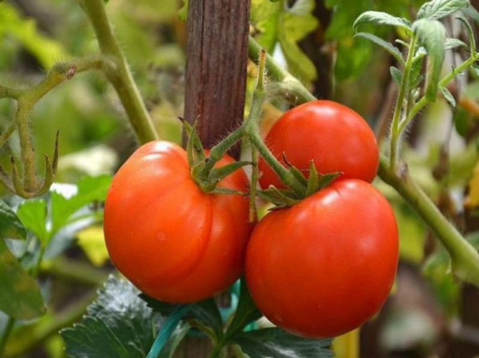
Q1. Estimate the physical length of the tomato stem located at (256, 135) from the picture. Measure in centimeters. Format: JSON
A1. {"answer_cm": 7}

Q2. In this picture, how far from the camera is the tomato cluster located at (284, 246)? Measure in centimeters. Format: JSON
A2. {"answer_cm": 56}

Q3. Longest dimension, the tomato cluster located at (284, 246) vs the green calyx located at (305, 192): which is greater? Format: JSON
A3. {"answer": "tomato cluster"}

Q4. Could you tell me the width of the tomato located at (175, 226)? Measure in centimeters. Format: JSON
A4. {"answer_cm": 7}

